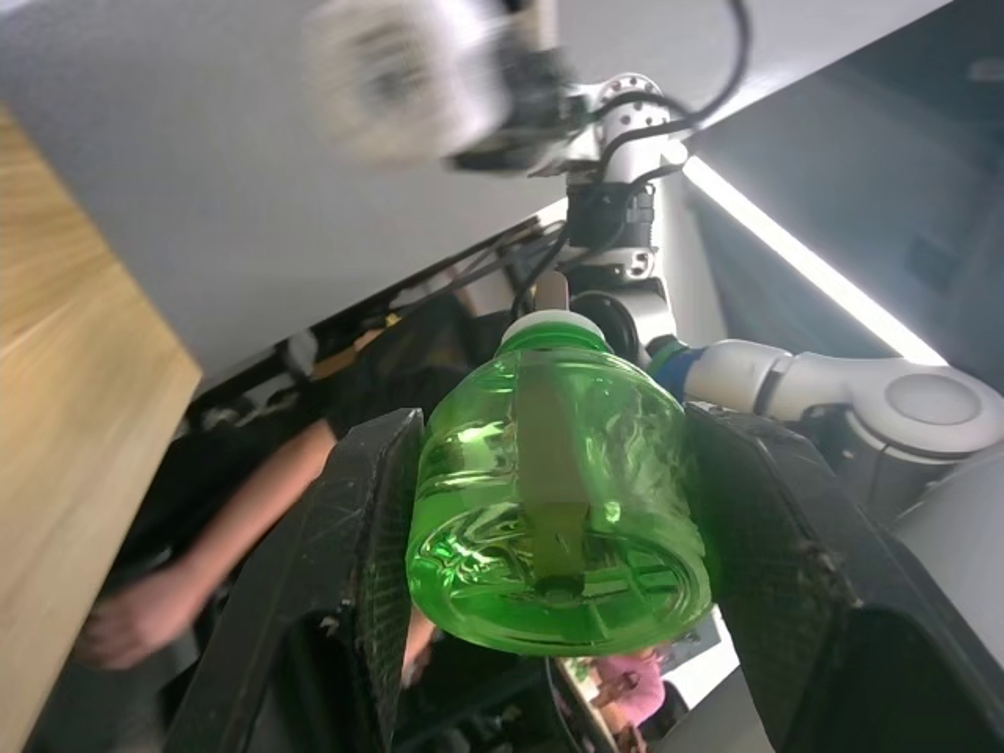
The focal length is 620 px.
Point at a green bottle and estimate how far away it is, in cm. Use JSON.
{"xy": [556, 542], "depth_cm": 8.1}
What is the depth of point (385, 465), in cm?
7.9
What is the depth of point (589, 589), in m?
0.09
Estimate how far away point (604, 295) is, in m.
0.36
